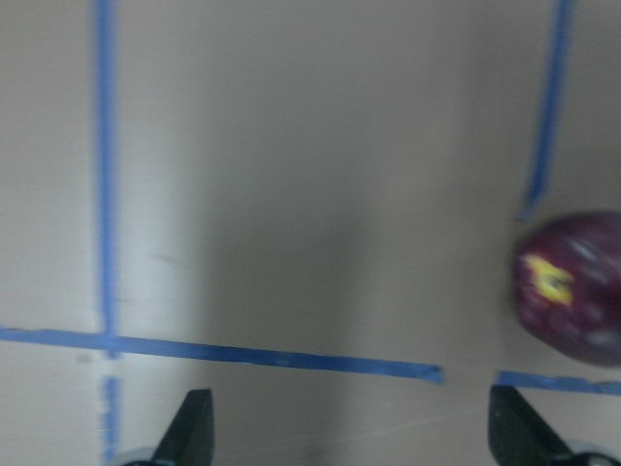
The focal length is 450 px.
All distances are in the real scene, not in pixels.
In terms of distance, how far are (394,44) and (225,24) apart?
0.10m

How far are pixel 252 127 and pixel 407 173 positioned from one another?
102mm

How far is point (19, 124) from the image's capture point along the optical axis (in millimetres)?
275

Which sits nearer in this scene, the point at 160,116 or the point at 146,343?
the point at 160,116

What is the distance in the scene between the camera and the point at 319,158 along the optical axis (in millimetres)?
285

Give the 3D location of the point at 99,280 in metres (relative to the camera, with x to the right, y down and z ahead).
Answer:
(-0.138, 0.031, 0.297)

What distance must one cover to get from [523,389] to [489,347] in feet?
0.14

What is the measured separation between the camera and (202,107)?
276 millimetres

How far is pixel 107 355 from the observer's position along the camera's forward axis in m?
0.31

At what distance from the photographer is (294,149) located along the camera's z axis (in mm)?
284

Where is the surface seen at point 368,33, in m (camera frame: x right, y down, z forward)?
(0.035, -0.120, 0.271)

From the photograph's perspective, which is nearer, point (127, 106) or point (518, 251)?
point (127, 106)

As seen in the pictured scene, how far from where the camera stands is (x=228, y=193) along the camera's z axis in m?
0.29

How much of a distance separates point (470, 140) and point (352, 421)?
0.21 metres

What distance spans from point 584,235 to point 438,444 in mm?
182

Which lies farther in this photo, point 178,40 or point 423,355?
point 423,355

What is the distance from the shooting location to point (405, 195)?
0.960 feet

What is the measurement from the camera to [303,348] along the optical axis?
1.024 ft

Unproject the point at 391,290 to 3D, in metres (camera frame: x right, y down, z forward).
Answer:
(0.055, 0.039, 0.306)

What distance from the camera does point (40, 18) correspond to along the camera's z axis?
262mm

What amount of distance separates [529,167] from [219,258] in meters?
0.21
